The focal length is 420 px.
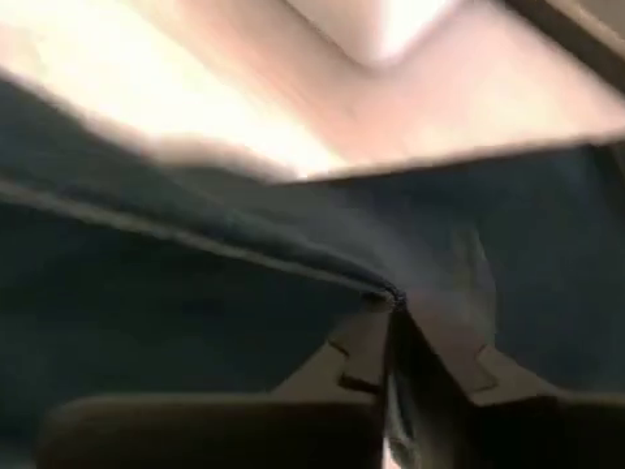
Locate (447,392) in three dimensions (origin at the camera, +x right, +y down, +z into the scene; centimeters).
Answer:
(2.1, 2.4, 6.3)

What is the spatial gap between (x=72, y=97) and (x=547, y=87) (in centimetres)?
40.6

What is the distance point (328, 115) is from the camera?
357 millimetres

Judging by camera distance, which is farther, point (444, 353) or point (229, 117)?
point (229, 117)

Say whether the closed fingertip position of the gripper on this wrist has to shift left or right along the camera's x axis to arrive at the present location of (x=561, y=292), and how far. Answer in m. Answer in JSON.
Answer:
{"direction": "right", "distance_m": 0.171}

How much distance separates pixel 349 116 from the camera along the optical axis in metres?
0.357

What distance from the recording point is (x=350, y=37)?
0.361 m

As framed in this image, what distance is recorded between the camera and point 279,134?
35.5 centimetres

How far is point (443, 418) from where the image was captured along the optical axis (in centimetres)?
6.4

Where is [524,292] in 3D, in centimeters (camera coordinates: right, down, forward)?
(16.0, 4.4, 30.6)

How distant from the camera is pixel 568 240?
32.0 cm

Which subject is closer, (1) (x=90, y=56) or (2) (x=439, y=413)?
(2) (x=439, y=413)

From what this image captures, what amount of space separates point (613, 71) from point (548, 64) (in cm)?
5.7

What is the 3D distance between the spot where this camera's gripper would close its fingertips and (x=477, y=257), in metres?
0.230

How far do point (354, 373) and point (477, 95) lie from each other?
1.165ft

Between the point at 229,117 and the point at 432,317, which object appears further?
the point at 229,117

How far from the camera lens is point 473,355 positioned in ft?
0.222

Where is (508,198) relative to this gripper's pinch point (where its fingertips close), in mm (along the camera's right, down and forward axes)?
(139, -48, 222)

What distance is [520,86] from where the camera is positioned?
1.176 feet

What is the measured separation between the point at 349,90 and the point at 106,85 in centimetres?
20.3

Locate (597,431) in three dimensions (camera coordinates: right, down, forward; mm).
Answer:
(23, 16, 32)

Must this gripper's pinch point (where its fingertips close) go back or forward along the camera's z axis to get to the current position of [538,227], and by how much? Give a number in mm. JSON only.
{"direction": "forward", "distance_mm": 215}

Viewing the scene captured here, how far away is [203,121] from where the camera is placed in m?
0.359

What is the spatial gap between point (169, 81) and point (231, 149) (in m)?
0.080

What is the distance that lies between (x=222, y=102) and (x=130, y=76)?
7.9 cm
